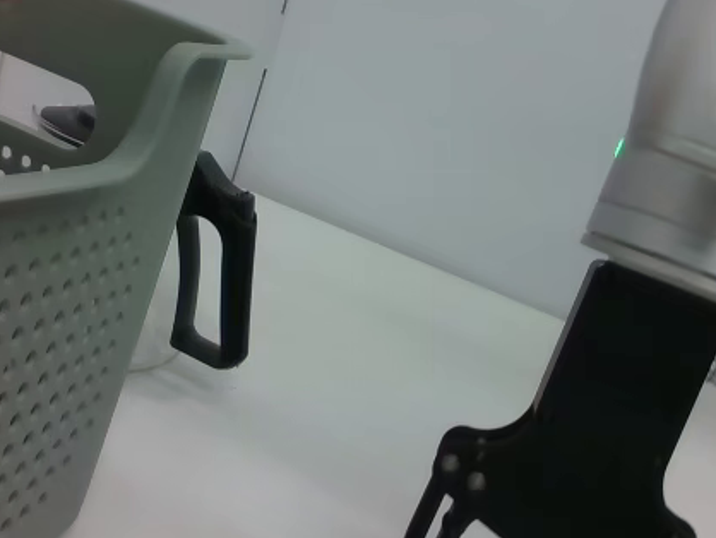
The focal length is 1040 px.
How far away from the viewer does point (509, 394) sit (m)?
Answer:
0.707 metres
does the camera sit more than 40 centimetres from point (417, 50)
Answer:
Yes
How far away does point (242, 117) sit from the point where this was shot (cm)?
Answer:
99.6 centimetres
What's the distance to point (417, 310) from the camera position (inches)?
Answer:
32.4 inches
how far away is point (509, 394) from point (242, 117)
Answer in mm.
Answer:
426 millimetres
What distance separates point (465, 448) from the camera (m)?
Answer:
0.342 metres
